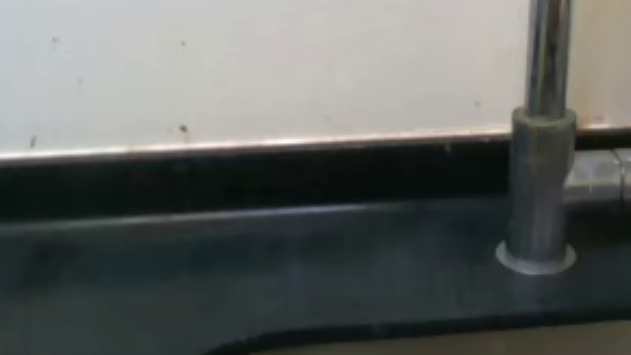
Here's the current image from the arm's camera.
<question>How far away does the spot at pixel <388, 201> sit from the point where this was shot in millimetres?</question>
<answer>Around 473 millimetres.</answer>
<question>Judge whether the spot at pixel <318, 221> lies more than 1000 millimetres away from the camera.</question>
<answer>Nope.</answer>
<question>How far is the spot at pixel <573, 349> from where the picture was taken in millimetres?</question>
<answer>Around 357 millimetres.</answer>
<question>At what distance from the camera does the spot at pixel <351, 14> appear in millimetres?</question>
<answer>Around 438 millimetres.</answer>
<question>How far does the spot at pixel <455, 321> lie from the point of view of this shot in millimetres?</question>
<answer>Around 356 millimetres.</answer>
